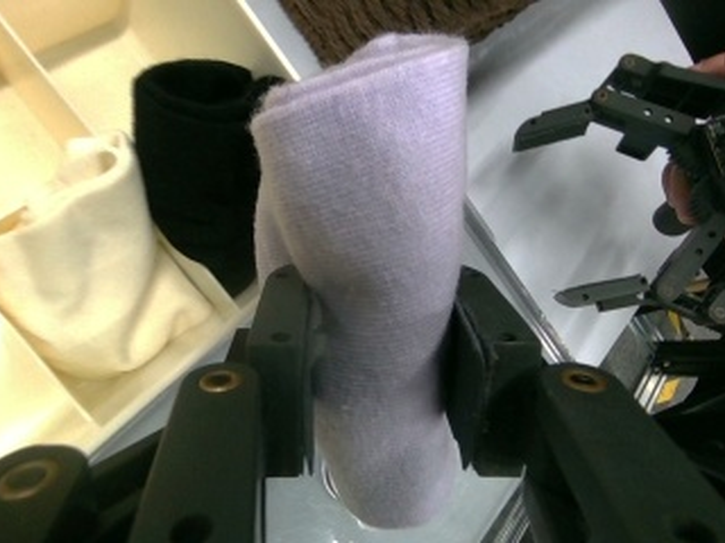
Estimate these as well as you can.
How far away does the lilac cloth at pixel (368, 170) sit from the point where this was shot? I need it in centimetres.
7.5
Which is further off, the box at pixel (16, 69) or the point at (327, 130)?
box at pixel (16, 69)
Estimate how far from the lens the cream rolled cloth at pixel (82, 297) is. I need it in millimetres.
141
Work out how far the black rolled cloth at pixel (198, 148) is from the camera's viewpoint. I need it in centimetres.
14.0
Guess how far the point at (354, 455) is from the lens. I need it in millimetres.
97
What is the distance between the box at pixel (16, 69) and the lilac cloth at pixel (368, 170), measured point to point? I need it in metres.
0.161
